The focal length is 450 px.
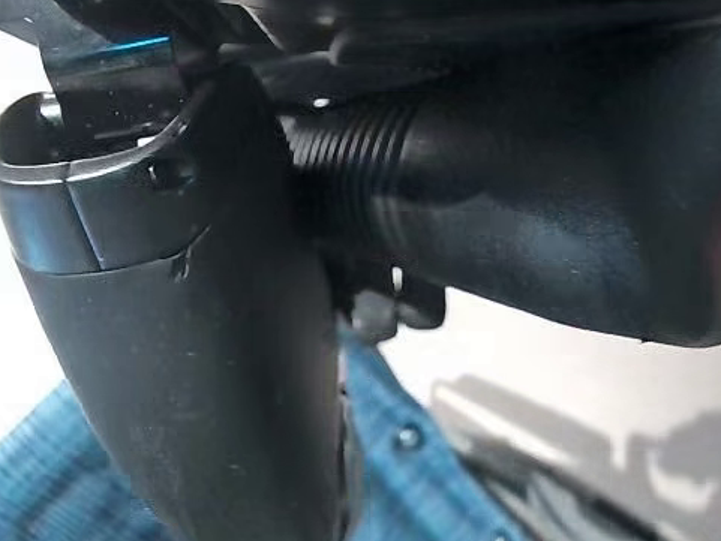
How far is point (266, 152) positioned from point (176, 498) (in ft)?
0.195

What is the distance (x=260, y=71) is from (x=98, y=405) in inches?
2.25

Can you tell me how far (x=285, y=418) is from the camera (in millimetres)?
77

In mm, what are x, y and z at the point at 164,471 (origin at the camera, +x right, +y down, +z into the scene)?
(-32, 33, 76)

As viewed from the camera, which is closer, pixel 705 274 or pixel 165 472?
pixel 705 274

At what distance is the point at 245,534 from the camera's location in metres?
0.084

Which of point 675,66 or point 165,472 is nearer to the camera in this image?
point 675,66

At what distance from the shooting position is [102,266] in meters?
0.059

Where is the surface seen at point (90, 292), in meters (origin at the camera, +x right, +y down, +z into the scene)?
(-0.036, 0.003, 0.060)

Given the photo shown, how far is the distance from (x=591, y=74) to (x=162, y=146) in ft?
0.172

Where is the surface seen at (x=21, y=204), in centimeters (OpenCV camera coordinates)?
(-4.1, -0.8, 5.5)

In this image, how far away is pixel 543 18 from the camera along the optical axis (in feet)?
0.157

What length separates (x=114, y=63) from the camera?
5.4 centimetres

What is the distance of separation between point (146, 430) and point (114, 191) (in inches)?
1.53

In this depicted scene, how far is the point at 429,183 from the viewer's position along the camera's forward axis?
63 millimetres

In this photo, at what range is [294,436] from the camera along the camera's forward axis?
0.259 feet

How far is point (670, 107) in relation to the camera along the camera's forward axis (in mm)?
48

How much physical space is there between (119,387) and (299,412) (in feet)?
0.092

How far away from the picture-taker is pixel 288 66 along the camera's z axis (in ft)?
0.227

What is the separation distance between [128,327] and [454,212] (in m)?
0.048
